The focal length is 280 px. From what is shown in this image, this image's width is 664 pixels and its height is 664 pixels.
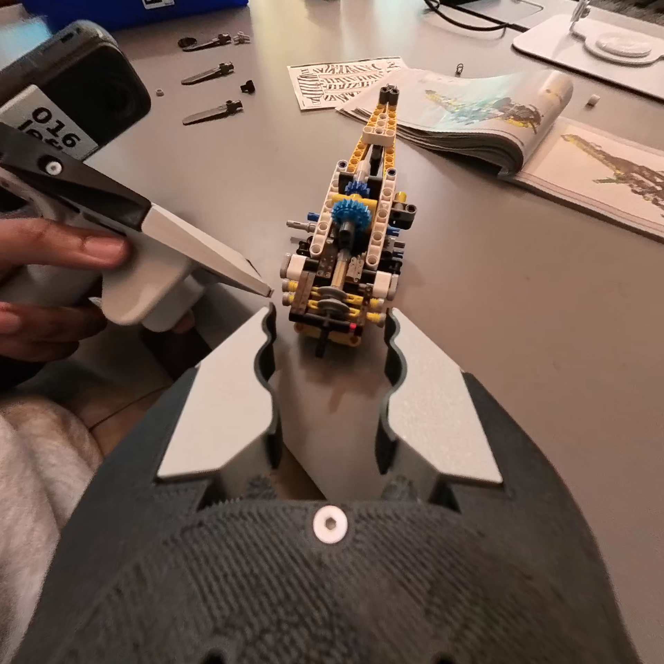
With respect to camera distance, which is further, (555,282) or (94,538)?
(555,282)

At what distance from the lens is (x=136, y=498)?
5.7 cm

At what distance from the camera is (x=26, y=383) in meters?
0.173

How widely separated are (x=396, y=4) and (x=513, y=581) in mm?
689

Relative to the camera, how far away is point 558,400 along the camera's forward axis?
0.518 ft

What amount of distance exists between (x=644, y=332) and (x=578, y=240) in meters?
0.080

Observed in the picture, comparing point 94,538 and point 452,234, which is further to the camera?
point 452,234

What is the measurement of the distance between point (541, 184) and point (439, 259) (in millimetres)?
128

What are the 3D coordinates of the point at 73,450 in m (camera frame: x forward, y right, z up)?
(0.138, -0.128, -0.058)

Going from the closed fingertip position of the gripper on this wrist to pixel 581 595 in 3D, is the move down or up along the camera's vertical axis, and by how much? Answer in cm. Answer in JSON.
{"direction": "down", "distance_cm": 5.7}

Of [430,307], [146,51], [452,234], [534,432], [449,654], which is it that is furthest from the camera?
[146,51]

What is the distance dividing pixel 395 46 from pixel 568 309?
1.361 feet

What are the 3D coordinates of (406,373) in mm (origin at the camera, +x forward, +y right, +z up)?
(90, 24, -13)

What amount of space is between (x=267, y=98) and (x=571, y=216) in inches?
12.70

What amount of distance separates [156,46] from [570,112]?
1.659 feet

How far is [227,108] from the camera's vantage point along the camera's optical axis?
0.941ft

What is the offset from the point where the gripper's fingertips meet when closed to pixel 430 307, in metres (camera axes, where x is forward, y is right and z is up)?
(0.034, 0.066, 0.002)

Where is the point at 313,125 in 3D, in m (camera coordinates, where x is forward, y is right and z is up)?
(0.283, -0.019, 0.210)

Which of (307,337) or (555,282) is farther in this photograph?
(555,282)

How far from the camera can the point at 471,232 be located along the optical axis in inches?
8.57

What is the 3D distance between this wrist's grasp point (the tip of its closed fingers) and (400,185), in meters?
0.157

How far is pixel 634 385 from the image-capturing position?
162 mm

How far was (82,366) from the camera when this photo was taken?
0.593 feet

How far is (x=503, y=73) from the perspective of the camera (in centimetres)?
33.9

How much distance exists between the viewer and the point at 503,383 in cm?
16.3

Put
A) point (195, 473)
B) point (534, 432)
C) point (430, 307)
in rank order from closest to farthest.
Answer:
point (195, 473), point (534, 432), point (430, 307)

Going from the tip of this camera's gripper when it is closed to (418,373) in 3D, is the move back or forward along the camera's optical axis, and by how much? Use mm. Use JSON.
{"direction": "back", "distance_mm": 63}
